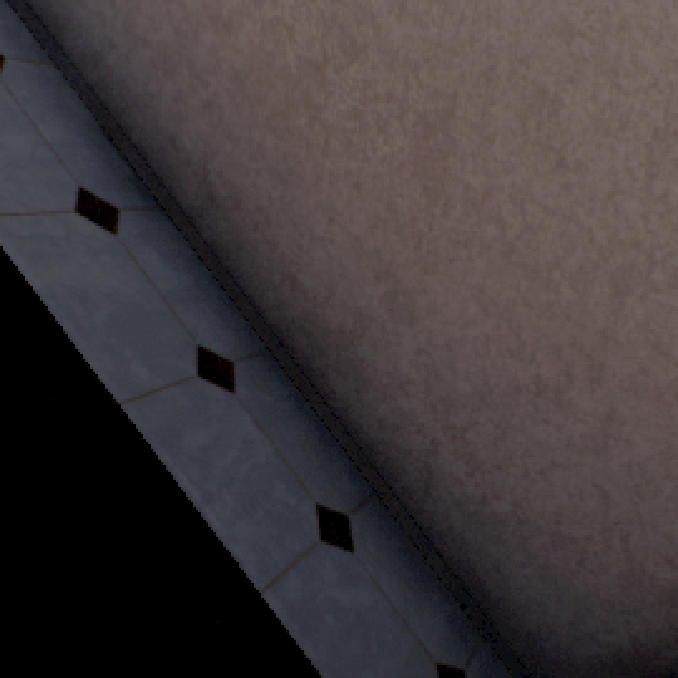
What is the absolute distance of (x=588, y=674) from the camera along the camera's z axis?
307cm

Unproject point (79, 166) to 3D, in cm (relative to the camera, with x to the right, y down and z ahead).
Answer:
(-99, -65, 331)

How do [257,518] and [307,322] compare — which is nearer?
[257,518]

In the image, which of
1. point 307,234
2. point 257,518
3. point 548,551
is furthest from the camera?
point 307,234

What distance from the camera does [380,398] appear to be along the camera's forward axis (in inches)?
129

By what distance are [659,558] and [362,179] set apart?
1.83 m

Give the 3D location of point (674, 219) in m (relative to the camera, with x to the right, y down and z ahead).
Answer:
(1.14, -0.40, 2.66)

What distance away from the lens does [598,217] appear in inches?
109

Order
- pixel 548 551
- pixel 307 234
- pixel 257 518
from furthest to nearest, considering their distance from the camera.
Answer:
1. pixel 307 234
2. pixel 548 551
3. pixel 257 518

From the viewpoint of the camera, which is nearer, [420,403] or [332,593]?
[332,593]

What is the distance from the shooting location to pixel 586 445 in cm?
292

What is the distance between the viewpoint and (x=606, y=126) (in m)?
2.71

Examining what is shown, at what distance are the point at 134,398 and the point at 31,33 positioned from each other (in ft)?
6.14

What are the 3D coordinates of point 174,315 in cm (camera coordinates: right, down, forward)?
(-61, -7, 314)

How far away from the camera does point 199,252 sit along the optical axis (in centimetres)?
352

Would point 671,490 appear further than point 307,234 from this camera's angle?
No

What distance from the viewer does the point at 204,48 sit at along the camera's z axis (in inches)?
132

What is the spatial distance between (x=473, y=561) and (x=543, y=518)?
369 mm

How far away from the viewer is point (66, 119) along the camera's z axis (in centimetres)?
346

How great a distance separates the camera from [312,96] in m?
3.18

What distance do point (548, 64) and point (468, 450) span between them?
144cm

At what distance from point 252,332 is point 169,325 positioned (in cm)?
45

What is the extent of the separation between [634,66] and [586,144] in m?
0.28
